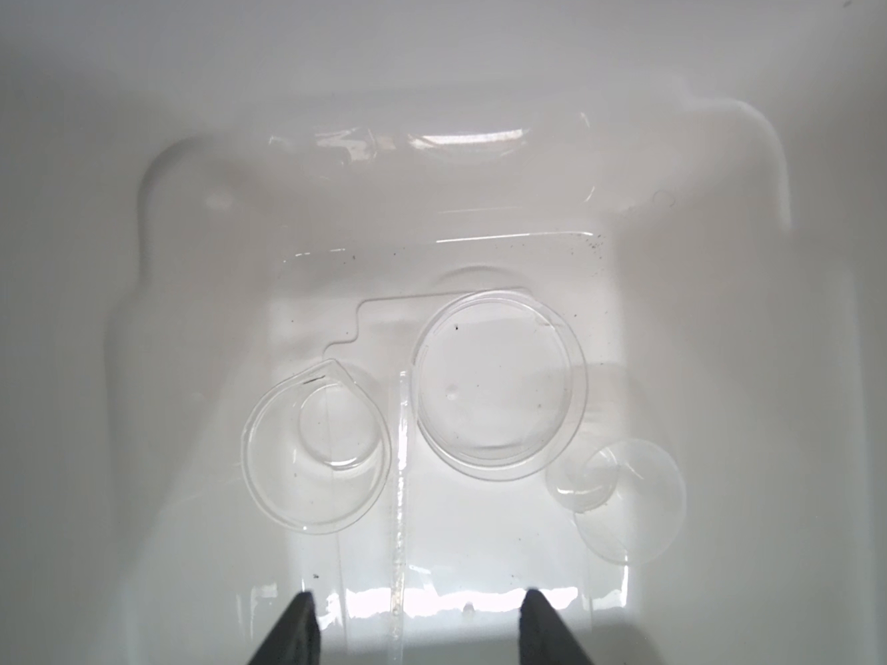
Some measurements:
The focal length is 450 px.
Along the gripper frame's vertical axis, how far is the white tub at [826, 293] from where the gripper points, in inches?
1.8 inches up
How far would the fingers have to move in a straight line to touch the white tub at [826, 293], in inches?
5.7 inches
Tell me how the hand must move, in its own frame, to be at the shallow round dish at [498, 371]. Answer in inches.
1.9 inches to the right, 1.1 inches down and 6.2 inches forward
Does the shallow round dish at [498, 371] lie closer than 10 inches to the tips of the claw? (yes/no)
Yes
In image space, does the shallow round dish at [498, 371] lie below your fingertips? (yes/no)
No
